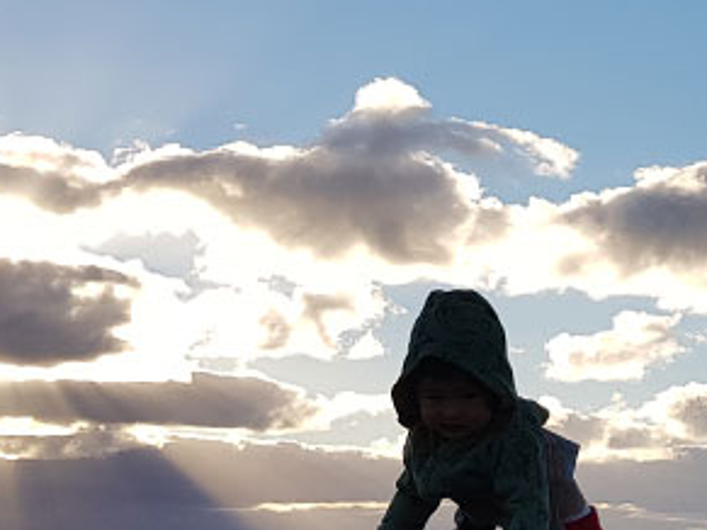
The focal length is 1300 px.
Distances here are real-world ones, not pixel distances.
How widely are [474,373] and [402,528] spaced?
0.58 m

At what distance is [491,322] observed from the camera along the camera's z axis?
263cm

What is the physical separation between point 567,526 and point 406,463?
581 millimetres

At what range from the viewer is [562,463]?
2.37 m

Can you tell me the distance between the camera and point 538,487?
2327 millimetres

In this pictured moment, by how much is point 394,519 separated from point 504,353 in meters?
0.58

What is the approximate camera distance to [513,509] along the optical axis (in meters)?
2.32

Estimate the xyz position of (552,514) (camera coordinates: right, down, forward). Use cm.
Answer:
(35, 44, 223)

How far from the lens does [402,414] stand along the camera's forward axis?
115 inches

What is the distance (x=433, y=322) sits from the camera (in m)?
2.63

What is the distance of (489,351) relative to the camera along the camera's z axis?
2.62 meters

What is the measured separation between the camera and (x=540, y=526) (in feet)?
7.26

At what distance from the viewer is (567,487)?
2.29m

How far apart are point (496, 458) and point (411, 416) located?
0.47m

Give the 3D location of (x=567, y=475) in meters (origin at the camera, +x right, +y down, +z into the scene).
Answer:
(0.39, 0.39, 2.33)

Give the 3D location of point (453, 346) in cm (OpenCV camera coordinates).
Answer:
(20, 16, 258)
